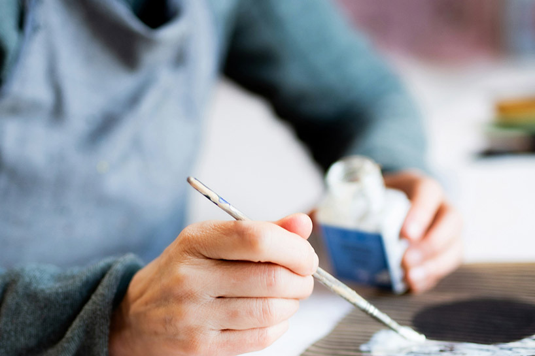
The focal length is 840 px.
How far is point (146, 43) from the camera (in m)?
0.663
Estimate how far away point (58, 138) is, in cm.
64.6
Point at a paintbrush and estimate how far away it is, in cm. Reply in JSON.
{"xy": [320, 272], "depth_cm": 49.5}
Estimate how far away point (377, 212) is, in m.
0.584
